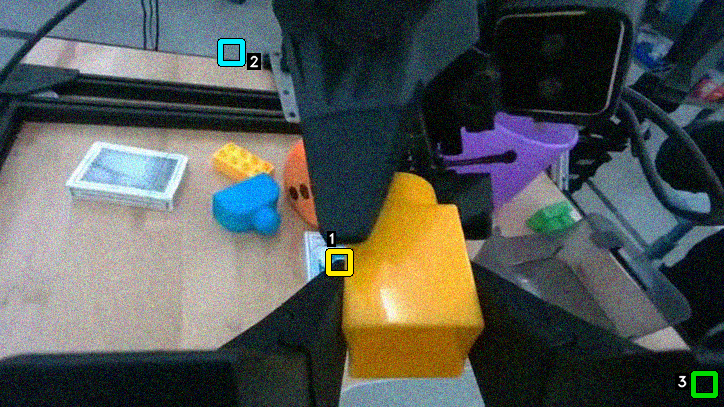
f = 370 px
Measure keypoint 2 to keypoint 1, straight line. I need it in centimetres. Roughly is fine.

243 cm

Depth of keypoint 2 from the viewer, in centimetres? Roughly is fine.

219 cm

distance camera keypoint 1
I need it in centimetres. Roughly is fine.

10 cm

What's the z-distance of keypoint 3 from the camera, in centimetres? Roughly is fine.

3 cm

